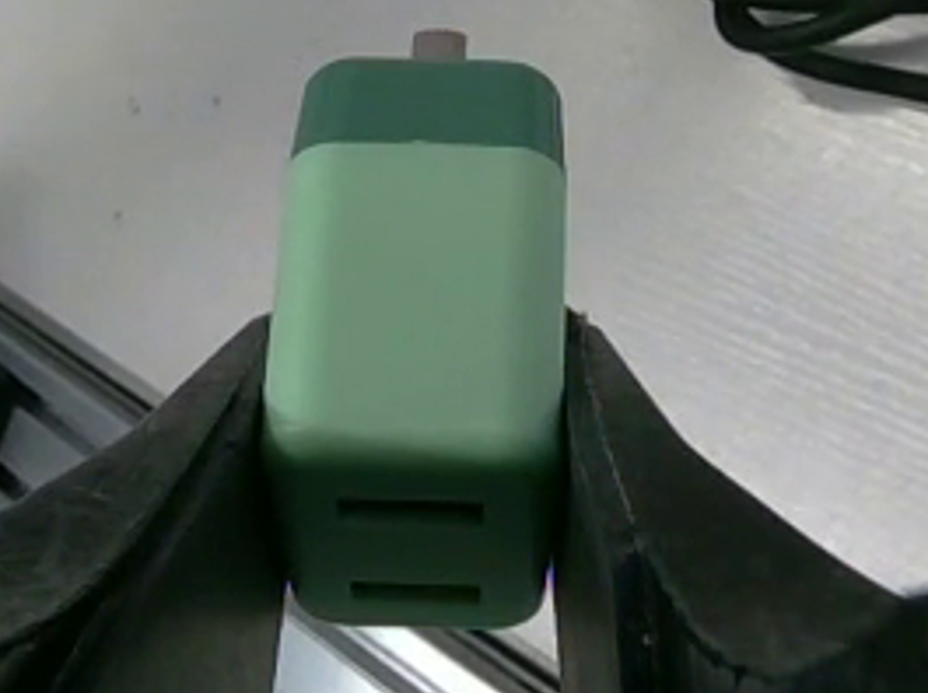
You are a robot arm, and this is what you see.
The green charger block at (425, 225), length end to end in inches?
2.1
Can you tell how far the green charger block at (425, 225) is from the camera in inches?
4.9
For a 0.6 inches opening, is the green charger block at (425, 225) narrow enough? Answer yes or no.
no
